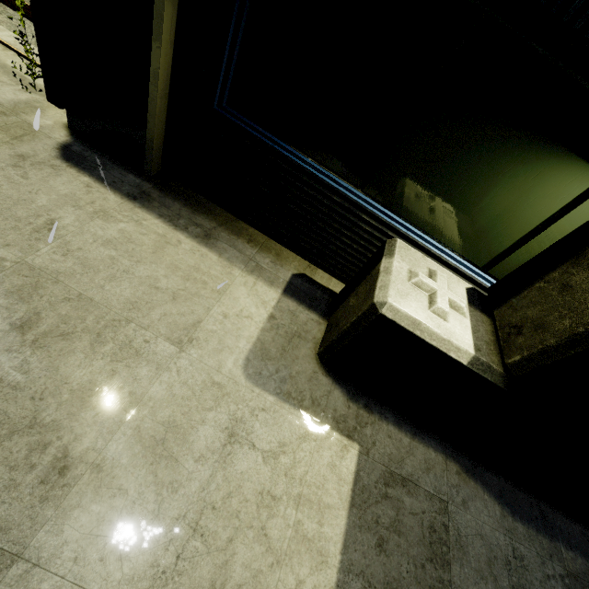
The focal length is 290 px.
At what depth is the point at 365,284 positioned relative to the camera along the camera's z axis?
8.12ft

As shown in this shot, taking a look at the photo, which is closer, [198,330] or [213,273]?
[198,330]

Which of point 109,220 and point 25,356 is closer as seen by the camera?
point 25,356

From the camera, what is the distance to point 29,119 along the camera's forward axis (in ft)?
9.71

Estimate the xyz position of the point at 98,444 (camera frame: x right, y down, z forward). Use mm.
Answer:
(-1137, 875, 1712)

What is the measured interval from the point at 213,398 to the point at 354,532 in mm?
1327

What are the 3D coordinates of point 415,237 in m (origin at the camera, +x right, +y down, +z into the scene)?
(1.18, -0.55, 2.88)

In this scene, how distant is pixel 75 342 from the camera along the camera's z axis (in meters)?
1.97

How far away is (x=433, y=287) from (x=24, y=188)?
137 inches

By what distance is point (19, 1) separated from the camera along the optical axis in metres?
2.93

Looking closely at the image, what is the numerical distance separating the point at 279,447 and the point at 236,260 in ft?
5.80

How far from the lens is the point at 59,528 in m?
1.46

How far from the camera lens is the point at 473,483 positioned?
2.64 meters

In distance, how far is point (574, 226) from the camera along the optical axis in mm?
2488

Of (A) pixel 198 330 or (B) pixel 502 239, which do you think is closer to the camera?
(A) pixel 198 330

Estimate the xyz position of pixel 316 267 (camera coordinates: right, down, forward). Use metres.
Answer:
(0.26, -0.32, 3.49)

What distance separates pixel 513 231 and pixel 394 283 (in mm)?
1417

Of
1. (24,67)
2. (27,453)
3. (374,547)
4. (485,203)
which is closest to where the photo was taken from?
(27,453)

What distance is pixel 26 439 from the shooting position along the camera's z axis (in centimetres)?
160

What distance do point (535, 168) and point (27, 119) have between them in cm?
468

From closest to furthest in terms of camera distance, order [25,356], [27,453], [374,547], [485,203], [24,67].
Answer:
1. [27,453]
2. [25,356]
3. [374,547]
4. [485,203]
5. [24,67]

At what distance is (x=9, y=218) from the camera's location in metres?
2.28

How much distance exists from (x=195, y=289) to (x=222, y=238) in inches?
29.6
